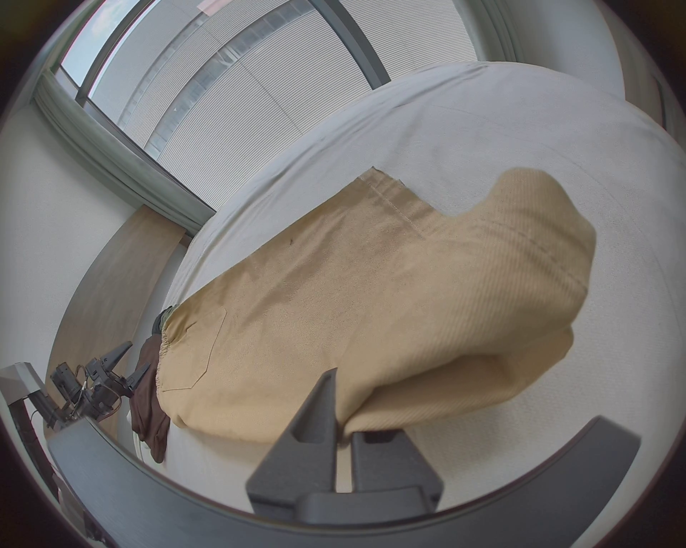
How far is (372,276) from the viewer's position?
0.423 feet

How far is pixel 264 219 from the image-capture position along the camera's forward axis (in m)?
0.365

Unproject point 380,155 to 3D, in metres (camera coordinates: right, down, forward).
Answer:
(0.057, -0.178, 0.245)

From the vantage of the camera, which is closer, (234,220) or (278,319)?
(278,319)

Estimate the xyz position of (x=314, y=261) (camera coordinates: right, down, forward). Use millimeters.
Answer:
(-27, -13, 179)

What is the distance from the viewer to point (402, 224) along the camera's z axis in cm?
13.7

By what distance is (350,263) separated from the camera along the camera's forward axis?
147mm

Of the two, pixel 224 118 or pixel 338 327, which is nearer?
pixel 338 327

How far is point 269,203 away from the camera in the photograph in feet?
1.327

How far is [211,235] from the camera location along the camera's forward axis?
68.9 centimetres

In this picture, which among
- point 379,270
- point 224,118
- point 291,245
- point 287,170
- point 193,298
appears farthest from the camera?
point 224,118

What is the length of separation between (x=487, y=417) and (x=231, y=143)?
1.412m

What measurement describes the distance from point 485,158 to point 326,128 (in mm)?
675

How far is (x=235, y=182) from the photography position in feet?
3.488

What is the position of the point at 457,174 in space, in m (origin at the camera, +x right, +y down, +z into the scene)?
(0.109, -0.095, 0.146)

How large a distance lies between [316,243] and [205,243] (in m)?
0.752

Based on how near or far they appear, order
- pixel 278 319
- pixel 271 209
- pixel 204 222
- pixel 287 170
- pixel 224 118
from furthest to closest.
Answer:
pixel 204 222 > pixel 224 118 > pixel 287 170 > pixel 271 209 > pixel 278 319

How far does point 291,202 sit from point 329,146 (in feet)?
0.687

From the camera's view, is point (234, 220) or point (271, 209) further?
point (234, 220)

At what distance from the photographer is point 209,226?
0.921 metres

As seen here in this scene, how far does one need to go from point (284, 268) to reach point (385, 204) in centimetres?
12.4

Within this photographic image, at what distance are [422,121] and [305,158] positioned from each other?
337 millimetres
